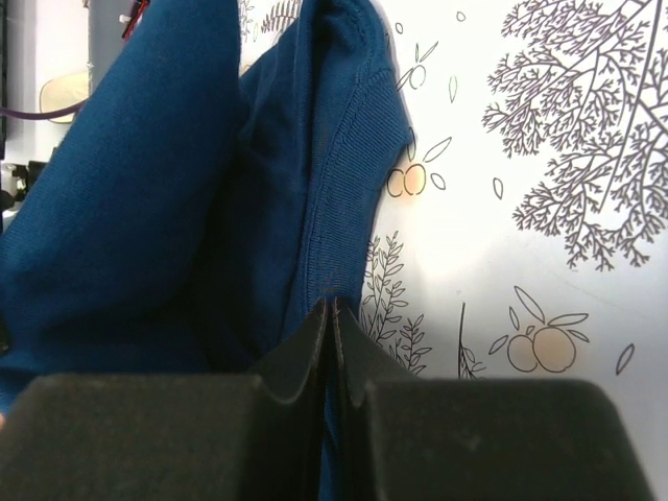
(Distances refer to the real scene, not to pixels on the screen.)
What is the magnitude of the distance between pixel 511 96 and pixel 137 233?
116mm

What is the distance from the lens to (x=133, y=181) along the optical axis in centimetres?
11.9

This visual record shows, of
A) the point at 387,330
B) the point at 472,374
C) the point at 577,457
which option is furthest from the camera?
the point at 387,330

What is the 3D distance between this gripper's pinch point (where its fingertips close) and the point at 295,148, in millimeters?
61

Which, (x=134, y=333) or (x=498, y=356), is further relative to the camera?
(x=134, y=333)

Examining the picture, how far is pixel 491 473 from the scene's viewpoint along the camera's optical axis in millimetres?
29

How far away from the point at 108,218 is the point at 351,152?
7.6cm

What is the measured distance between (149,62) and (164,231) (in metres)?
0.06

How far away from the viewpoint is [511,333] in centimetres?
10.1

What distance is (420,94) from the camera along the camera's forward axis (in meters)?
0.12

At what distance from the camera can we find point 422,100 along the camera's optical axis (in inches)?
4.86

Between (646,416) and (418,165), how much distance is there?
10.1 cm

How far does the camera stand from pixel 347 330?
112mm

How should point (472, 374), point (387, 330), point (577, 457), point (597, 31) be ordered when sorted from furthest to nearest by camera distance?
point (387, 330)
point (472, 374)
point (597, 31)
point (577, 457)

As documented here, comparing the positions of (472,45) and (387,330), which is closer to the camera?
(472,45)

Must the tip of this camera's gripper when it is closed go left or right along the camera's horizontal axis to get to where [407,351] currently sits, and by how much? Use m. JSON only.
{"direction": "right", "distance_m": 0.024}

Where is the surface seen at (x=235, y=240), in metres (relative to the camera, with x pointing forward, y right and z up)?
(0.179, -0.043, 0.006)

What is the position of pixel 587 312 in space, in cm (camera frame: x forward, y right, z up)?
(8.7, 5.4, -1.2)

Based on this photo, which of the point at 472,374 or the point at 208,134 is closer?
the point at 472,374

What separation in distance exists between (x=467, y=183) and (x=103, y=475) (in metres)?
0.10

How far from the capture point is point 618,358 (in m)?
0.08

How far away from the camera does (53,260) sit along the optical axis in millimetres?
105

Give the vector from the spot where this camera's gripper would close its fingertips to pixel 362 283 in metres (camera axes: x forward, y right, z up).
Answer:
(-0.006, 0.011, 0.009)

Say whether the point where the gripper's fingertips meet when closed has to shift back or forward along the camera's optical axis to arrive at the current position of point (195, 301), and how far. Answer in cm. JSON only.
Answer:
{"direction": "forward", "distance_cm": 4.1}

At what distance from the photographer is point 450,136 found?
0.379 ft

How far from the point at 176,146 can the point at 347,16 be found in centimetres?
7.4

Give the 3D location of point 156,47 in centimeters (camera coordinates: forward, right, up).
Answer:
(11.6, -5.1, 5.9)
